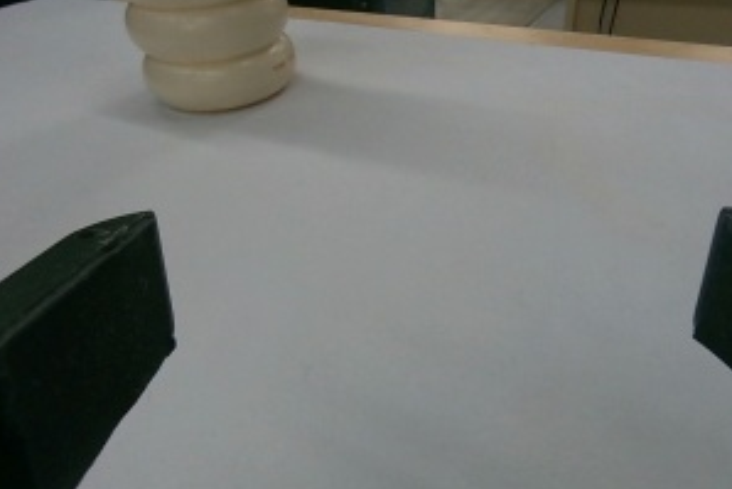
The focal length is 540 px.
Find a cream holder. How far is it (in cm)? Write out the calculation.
Location: (205, 20)
Edge pixels: (128, 27), (281, 27)
Span in the image = 281 - 128 = 153 px
Physical span ≈ 9.2 cm
Depth = focal length * physical span / span in the image = 540 * 9.2 / 153 = 32.5 cm
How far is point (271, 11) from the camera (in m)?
0.335
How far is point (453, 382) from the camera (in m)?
0.175
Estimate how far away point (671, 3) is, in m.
1.305
